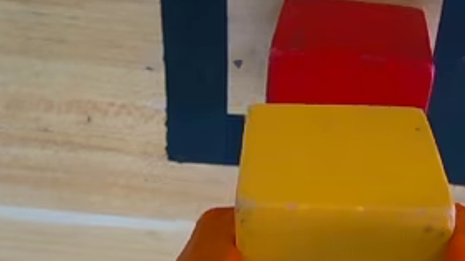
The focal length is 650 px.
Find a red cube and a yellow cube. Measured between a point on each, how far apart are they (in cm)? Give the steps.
Red cube: at (339, 50), depth ~ 15.5 cm
Yellow cube: at (344, 200), depth ~ 12.4 cm
Offset across the image ~ 3.5 cm
Depth offset = 15.5 - 12.4 = 3.1 cm
Straight-line distance = sqrt(offset across the image**2 + depth offset**2) = sqrt(3.5**2 + 3.1**2) = 4.7 cm
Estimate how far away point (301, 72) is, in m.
0.155
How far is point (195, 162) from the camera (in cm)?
22.3
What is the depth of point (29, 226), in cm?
24.5
